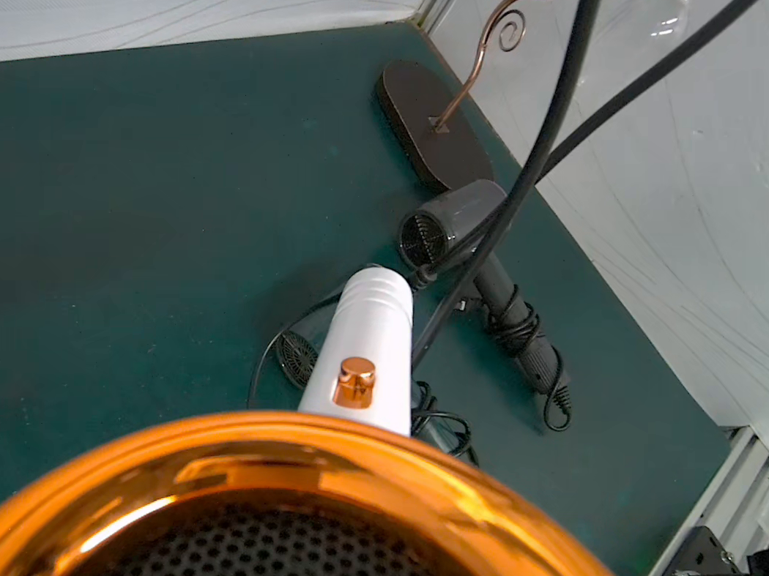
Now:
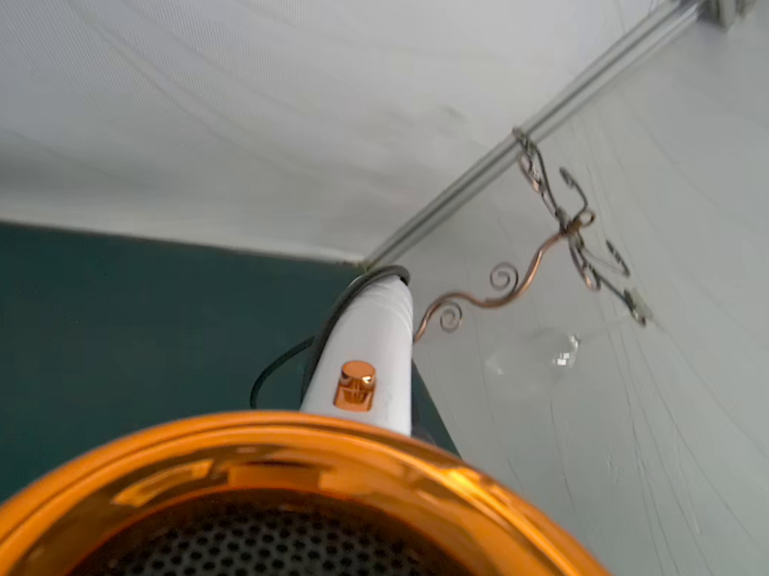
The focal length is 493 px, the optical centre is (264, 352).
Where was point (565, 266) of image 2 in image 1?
out of view
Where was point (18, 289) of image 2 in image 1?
[7, 126]
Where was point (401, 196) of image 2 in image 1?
out of view
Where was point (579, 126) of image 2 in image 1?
out of view
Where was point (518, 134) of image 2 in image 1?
out of view
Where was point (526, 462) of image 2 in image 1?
[643, 197]
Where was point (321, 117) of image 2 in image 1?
out of view
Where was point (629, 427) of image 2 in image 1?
out of view
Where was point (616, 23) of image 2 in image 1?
out of view
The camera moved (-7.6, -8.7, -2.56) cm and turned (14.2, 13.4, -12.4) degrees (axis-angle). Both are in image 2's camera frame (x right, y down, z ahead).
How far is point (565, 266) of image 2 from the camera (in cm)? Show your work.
In image 1: out of view, so can't triangulate
Depth by eye ≈ 75.5 cm
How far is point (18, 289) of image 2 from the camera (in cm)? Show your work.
In image 1: (7, 126)
Lens distortion: small, but non-square pixels can throw off triangulation
Depth by eye ≈ 45.5 cm
